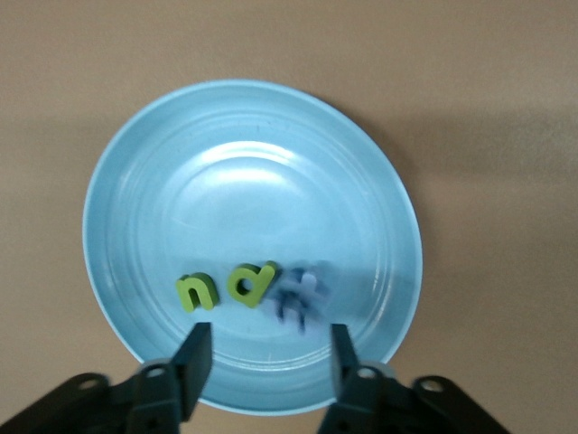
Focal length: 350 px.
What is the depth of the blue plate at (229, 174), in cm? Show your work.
Physical size ~ 19.4 cm
Opposite edges: (106, 151), (401, 339)
Apparent size = sqrt((401 - 106)**2 + (339 - 151)**2) = 350 px
Distance = focal length * physical size / apparent size = 350 * 19.4 / 350 = 19.4 cm
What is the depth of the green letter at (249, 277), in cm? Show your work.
Physical size ~ 2.2 cm
Opposite edges: (235, 269), (266, 288)
Apparent size = sqrt((266 - 235)**2 + (288 - 269)**2) = 36 px
Distance = focal length * physical size / apparent size = 350 * 2.2 / 36 = 21.4 cm
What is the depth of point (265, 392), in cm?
22.2
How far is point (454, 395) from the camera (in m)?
0.102
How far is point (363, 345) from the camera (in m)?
0.207
